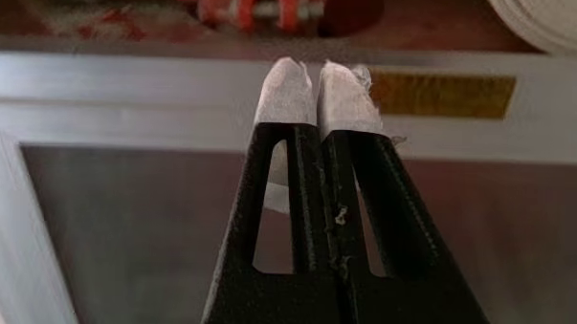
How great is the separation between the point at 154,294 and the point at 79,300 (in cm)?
7.1

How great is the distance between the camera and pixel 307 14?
0.391 m

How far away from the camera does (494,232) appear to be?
0.488m

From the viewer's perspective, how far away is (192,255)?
51.7 cm

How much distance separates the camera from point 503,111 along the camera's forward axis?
0.396 meters

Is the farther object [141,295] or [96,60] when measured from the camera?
[141,295]

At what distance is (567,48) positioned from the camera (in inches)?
15.55

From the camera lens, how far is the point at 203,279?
541 millimetres

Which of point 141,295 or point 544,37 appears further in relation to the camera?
point 141,295

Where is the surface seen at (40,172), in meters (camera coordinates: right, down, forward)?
(-0.180, 0.007, 0.449)

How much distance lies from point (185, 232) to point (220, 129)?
117 millimetres

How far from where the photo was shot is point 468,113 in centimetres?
39.8

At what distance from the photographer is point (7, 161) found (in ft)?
1.440

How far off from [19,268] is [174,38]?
25.5 cm

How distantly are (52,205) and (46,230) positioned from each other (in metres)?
0.035

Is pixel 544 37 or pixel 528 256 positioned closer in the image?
pixel 544 37

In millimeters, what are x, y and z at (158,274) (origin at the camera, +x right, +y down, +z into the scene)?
(-111, 95, 536)

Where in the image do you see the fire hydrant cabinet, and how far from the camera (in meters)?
[239, 81], 0.385 meters
